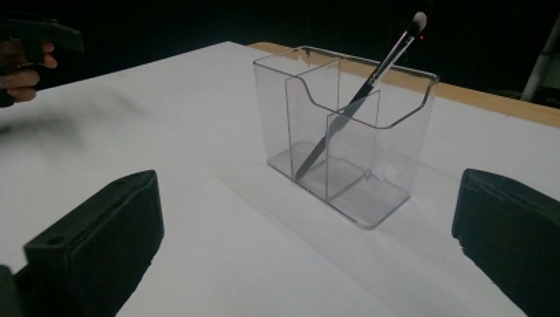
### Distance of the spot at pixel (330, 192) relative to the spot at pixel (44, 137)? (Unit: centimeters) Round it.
About 38 cm

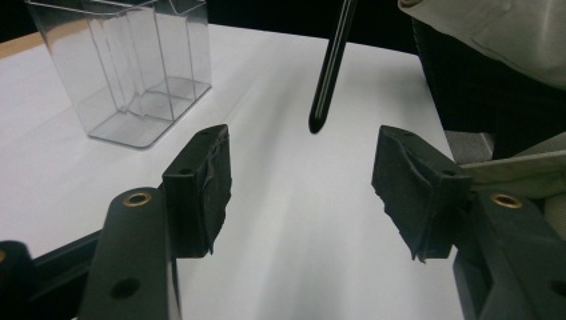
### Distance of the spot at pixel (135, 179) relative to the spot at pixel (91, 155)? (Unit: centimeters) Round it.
About 5 cm

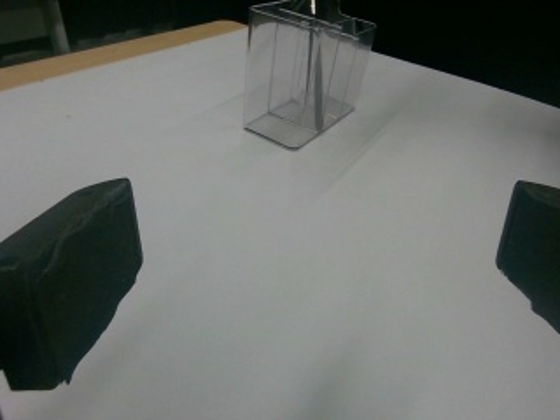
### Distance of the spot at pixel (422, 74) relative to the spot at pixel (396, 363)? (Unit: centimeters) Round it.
About 45 cm

